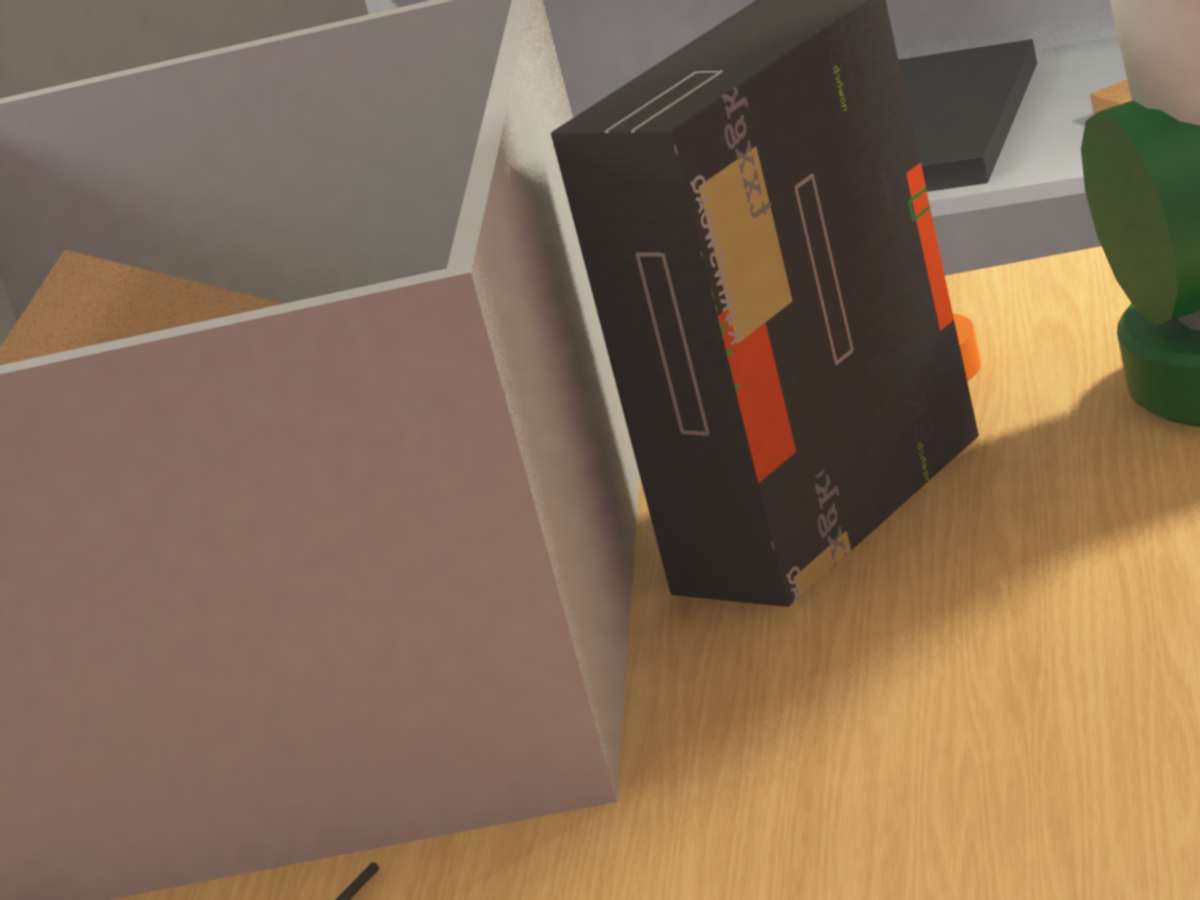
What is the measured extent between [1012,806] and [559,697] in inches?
6.92

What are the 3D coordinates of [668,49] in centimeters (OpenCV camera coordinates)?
(5.5, -32.3, 258.2)

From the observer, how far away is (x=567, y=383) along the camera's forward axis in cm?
132.3

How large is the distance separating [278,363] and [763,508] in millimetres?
252

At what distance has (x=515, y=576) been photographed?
1184 millimetres

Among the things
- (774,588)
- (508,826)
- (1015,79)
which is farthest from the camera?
(1015,79)

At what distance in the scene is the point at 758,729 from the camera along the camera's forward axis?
1.245m

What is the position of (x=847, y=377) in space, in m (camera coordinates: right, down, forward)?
(0.105, -0.031, 1.361)

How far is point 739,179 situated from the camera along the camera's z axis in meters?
1.292

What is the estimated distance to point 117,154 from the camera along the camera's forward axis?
153.6 cm

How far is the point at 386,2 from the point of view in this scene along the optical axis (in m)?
2.289

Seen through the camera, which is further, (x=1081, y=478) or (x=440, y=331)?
(x=1081, y=478)

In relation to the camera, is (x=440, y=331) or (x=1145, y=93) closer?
(x=440, y=331)

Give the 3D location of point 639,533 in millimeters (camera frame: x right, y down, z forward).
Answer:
(18, 38, 1441)

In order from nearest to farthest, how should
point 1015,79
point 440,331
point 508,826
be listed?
point 440,331 < point 508,826 < point 1015,79

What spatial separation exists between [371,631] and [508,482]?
0.081 m

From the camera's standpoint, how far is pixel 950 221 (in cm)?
259.7

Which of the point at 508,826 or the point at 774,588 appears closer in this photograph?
the point at 508,826

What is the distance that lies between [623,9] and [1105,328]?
43.77 inches

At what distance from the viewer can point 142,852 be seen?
1237mm

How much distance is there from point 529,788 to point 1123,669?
0.230 metres

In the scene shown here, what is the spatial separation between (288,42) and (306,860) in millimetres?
447

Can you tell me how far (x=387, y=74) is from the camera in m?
1.515
